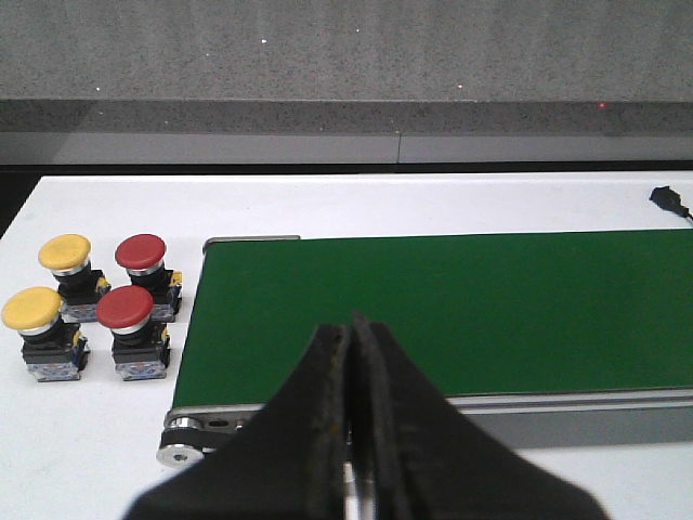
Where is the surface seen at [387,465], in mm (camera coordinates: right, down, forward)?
(5, 28, 66)

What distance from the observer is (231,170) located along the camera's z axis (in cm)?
63.3

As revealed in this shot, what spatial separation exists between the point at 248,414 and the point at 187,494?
0.29 m

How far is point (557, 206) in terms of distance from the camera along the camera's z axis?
0.59 meters

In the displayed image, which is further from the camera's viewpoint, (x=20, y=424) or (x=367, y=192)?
(x=367, y=192)

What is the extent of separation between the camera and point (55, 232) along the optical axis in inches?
21.56

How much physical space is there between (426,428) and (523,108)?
1.826ft

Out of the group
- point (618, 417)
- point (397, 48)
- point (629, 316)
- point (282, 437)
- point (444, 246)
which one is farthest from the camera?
point (397, 48)

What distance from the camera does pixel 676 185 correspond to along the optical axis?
2.014 feet

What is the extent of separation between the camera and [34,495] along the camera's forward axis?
1.155 ft

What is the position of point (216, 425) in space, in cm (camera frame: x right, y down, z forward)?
(-8.1, 11.7, 32.9)

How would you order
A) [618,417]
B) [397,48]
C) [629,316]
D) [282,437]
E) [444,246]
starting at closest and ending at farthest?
1. [282,437]
2. [618,417]
3. [629,316]
4. [444,246]
5. [397,48]

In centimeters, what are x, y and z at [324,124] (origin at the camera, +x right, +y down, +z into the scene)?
(-2.6, -12.3, 58.4)

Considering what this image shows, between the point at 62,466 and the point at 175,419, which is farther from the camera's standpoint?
the point at 62,466

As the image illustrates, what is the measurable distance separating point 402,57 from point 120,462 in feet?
1.68

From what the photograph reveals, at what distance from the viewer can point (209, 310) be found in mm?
385

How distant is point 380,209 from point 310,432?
0.52 m

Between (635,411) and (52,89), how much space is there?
0.61 meters

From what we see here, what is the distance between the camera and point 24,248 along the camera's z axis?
53.0 cm

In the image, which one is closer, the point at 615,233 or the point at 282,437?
the point at 282,437

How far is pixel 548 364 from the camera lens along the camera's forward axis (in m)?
0.35

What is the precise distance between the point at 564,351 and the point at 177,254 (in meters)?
0.36

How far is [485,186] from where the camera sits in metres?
0.61
